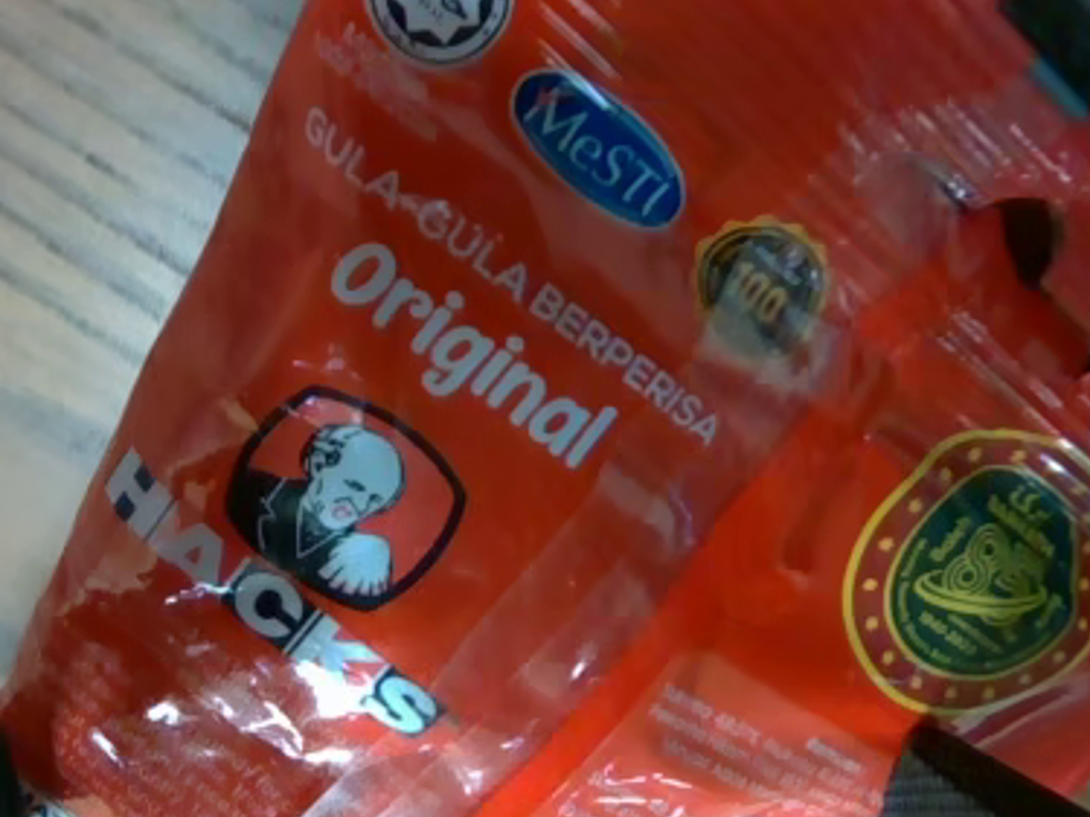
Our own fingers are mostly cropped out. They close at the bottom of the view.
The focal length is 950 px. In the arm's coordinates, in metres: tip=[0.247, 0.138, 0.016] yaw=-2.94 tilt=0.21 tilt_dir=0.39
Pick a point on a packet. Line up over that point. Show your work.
Packet: pixel (742, 411)
Spot straight below the gripper: (433, 776)
Offset right in the image ~ 0.024 m
Offset up in the image ~ 0.040 m
Image right, in the arm's axes = (cos(yaw), sin(yaw)) = (cos(-2.94), sin(-2.94)) = (-0.980, -0.200)
Image up, in the arm's axes = (-sin(yaw), cos(yaw)) = (0.200, -0.980)
Move = offset right * image right + offset up * image up = 0.024 * (-0.980, -0.200) + 0.040 * (0.200, -0.980) = (-0.016, -0.044) m
Target = tip + move = (0.247, 0.138) + (-0.016, -0.044) = (0.231, 0.094) m
Length of the move = sqrt((-0.016)**2 + (-0.044)**2) = 0.047 m
Lined up already (within 0.02 m)? 0.047 >= 0.02, so no
